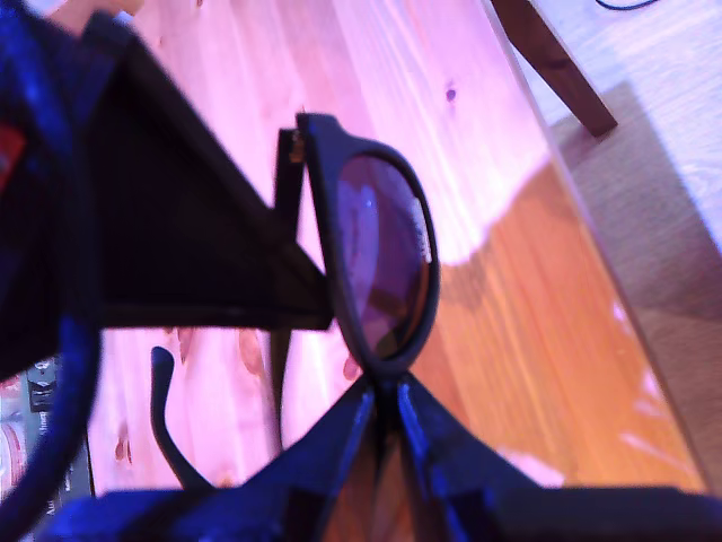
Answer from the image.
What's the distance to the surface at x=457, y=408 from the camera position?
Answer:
Maybe 26.1 cm.
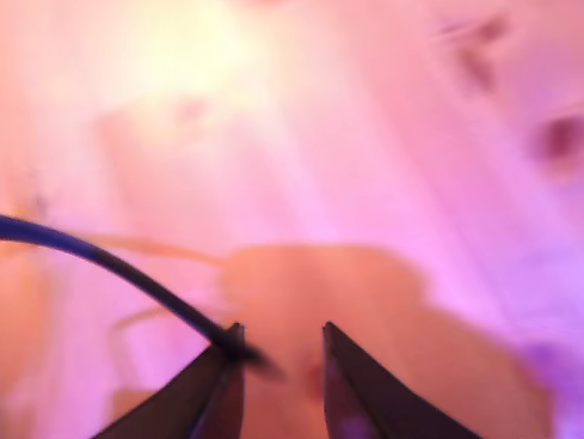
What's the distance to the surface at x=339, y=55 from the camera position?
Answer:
Maybe 28.9 cm.
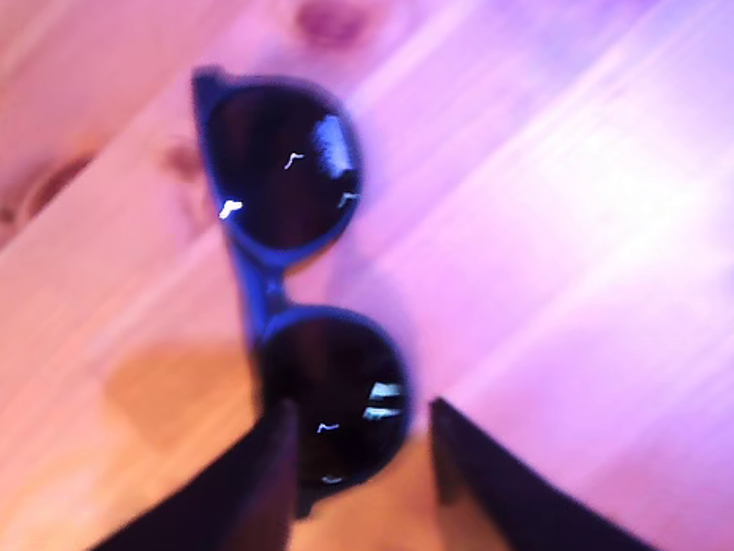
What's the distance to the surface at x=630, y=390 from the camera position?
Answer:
Maybe 22.1 cm.
